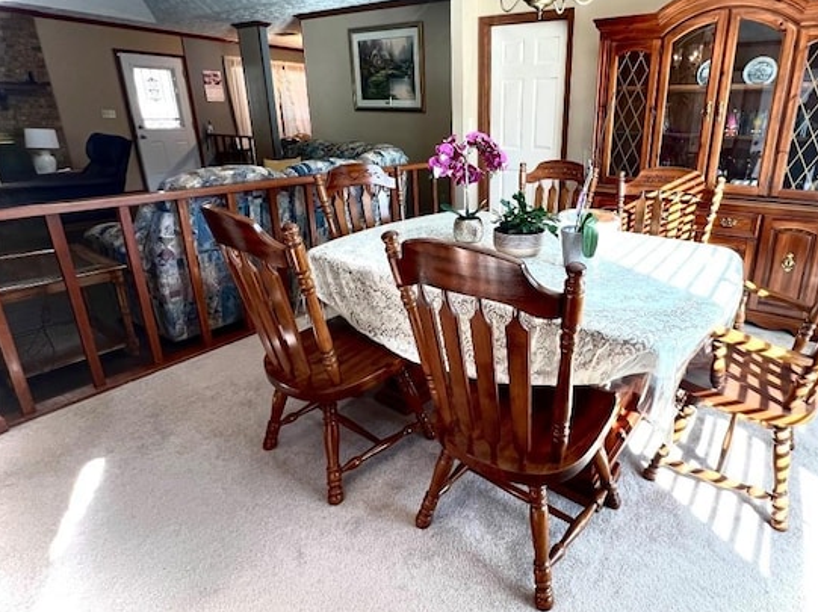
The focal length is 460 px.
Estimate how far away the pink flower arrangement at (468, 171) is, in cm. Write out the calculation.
Endpoints: (434, 149), (480, 208)
Physical size ≈ 26.6 cm
Size in pixels = √((480 - 434)² + (208 - 149)²) = 75 px
Depth = focal length × physical size / size in pixels = 460 × 26.6 / 75 = 163.1 cm
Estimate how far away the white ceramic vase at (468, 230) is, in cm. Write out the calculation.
Endpoints: (452, 230), (484, 230)
Physical size ≈ 11.7 cm
Size in pixels = 484 - 452 = 32 px
Depth = focal length × physical size / size in pixels = 460 × 11.7 / 32 = 168.2 cm
